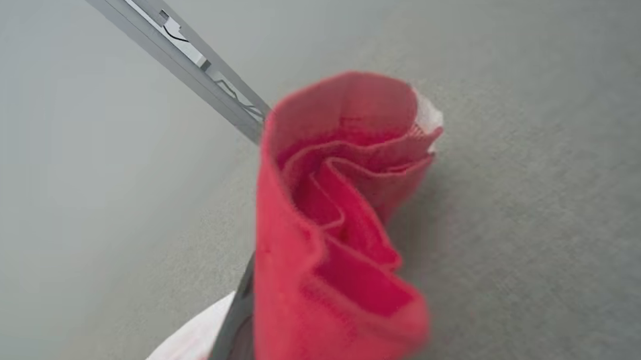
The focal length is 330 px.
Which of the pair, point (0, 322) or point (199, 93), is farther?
point (0, 322)

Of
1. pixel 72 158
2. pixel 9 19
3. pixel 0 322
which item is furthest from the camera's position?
pixel 0 322

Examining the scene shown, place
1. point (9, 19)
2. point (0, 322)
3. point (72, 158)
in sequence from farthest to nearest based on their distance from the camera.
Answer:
point (0, 322)
point (72, 158)
point (9, 19)

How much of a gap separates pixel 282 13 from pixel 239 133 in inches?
8.22

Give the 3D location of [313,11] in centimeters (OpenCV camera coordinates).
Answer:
(-1.4, -26.8, 56.2)

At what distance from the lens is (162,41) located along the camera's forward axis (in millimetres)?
513

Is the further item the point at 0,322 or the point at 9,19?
the point at 0,322

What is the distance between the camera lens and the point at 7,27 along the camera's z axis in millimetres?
430

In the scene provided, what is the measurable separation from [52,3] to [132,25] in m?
0.107

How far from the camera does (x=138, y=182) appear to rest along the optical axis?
597mm

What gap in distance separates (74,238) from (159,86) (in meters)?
0.365

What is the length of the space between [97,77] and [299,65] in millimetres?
329

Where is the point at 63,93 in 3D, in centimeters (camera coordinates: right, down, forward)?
(-40.6, -14.0, 49.1)

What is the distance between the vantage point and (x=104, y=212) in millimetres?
603

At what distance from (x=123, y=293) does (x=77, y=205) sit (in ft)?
1.192

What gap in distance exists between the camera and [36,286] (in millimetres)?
629

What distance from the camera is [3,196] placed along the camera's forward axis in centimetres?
52.5

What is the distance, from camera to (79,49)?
474mm

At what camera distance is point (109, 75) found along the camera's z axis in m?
0.503

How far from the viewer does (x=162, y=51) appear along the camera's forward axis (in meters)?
0.517

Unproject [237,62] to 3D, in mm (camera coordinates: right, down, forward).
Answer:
(-141, -197, 567)

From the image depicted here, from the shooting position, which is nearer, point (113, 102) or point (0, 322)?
point (113, 102)

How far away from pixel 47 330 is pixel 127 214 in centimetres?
42.0
